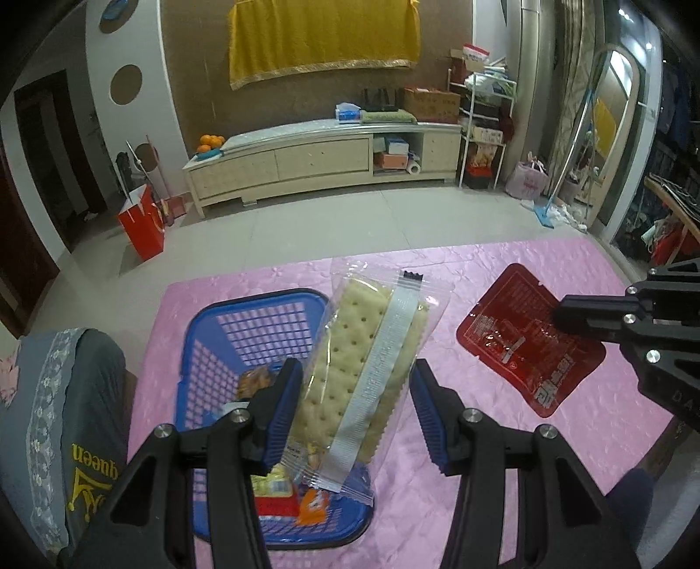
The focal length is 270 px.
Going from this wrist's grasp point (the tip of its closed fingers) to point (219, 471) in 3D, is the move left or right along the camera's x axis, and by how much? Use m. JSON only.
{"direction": "left", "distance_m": 0.033}

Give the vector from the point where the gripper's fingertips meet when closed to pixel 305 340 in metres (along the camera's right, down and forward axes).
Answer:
(-0.065, 0.028, 0.224)

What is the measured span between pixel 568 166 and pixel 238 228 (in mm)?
2274

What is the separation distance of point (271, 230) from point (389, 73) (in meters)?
1.294

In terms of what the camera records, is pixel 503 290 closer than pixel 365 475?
No

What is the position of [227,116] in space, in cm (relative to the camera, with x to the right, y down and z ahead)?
(-84.6, -118.6, 136.0)

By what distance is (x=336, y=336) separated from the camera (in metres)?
0.116

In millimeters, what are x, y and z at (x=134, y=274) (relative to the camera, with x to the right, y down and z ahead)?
(-1314, -115, 1209)

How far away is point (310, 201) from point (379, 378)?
1.555 meters

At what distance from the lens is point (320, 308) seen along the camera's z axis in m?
0.300

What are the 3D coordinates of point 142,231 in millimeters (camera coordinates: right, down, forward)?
(-1218, -357, 1158)

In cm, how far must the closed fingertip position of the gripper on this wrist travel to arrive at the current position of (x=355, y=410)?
2.9

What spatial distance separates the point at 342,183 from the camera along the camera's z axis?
5.087ft

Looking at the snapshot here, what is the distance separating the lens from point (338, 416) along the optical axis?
10.5 cm

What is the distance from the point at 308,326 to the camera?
0.338 m

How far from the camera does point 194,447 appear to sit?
0.061m

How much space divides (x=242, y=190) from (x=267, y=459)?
65.98 inches

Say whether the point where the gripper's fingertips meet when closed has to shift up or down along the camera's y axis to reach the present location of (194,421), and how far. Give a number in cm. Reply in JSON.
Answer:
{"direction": "down", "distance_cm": 10.2}

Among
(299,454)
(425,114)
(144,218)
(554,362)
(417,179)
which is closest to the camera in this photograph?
(299,454)

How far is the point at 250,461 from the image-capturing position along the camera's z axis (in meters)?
0.060

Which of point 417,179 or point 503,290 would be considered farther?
point 417,179

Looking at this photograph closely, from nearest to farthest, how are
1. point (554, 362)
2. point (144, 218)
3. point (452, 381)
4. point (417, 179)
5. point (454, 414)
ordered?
point (454, 414)
point (554, 362)
point (452, 381)
point (144, 218)
point (417, 179)

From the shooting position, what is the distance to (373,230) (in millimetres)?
1317

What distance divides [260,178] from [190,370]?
1451 mm

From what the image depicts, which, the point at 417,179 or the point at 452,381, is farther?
the point at 417,179

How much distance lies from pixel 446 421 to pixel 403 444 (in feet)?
0.896

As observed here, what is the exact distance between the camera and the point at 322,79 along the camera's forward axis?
4.248 feet
